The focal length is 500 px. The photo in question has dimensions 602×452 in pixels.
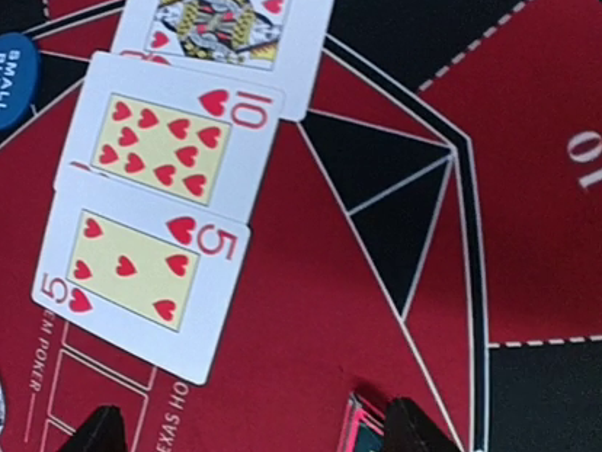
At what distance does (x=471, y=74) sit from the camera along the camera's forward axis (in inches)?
6.27

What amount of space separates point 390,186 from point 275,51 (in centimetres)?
6.4

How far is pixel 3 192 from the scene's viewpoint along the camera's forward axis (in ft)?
0.67

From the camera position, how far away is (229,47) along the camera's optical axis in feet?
0.59

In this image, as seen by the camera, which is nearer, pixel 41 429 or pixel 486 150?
pixel 486 150

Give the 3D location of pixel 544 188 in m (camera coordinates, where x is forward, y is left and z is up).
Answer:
(0.154, -0.081, 0.011)

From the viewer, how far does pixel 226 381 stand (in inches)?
7.00

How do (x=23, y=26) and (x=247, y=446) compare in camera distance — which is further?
(x=23, y=26)

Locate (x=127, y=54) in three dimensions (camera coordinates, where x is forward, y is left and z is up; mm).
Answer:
(188, 71, 70)

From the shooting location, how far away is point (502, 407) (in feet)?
0.51

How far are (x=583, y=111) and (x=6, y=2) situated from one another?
0.26 meters

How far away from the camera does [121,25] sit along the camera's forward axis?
19.0 cm

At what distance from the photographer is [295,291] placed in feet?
0.57

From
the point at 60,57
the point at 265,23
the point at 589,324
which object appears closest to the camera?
the point at 589,324

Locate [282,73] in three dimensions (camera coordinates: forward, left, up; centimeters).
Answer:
(17.4, 0.6, 5.4)

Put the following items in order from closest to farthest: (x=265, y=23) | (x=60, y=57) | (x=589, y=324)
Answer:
(x=589, y=324), (x=265, y=23), (x=60, y=57)

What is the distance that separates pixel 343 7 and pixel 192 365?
0.14 m

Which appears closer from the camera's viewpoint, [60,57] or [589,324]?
[589,324]

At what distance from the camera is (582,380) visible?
0.492 ft

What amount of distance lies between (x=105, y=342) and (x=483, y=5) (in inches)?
7.60

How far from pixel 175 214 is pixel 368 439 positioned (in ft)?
0.35

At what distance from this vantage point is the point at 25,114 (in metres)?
0.20
